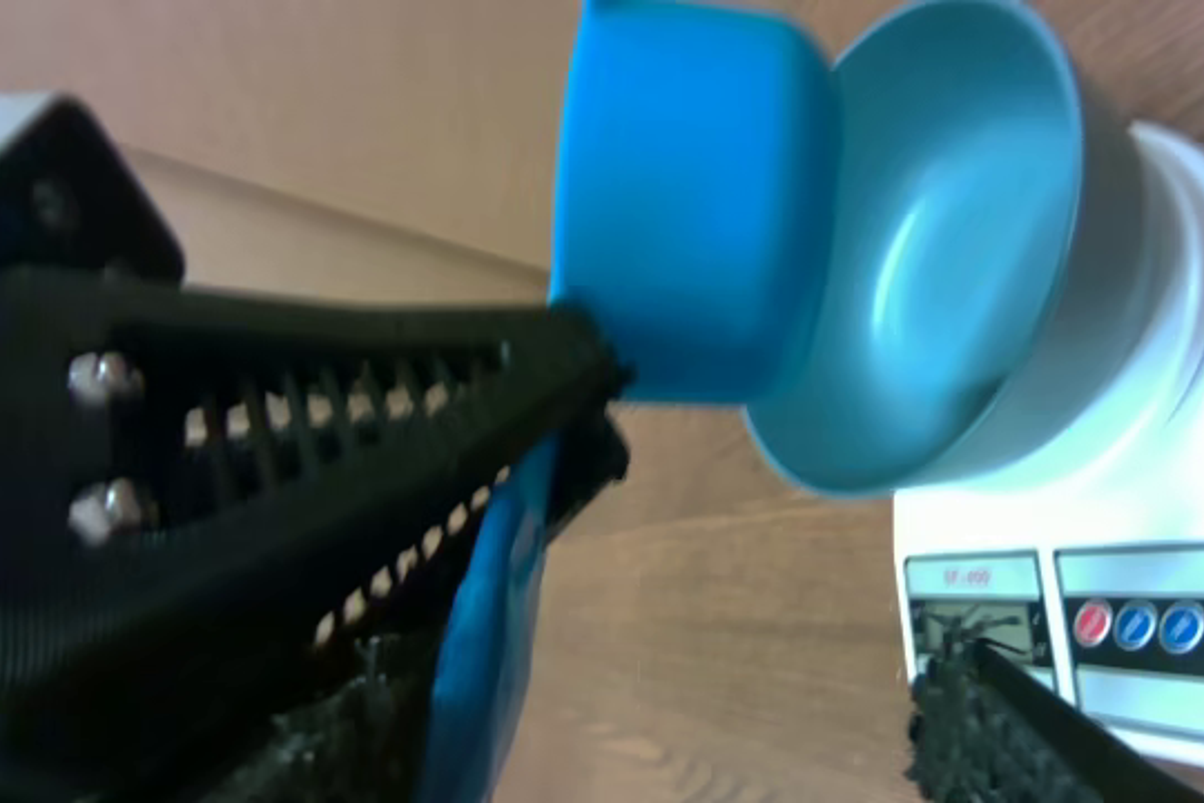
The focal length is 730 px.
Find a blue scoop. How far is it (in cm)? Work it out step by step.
Position in the image: (698, 157)
Edge pixels: (555, 192), (831, 217)
Span in the image = √((831 − 555)² + (217 − 192)²) = 277 px
Actual span ≈ 4.3 cm
Depth = focal length × actual span ÷ span in the image = 730 × 4.3 ÷ 277 = 11.3 cm
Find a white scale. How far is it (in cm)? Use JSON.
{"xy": [1135, 543], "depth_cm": 22.5}
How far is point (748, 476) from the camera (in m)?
0.471
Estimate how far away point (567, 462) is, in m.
0.114
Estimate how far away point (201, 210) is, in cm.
77.2
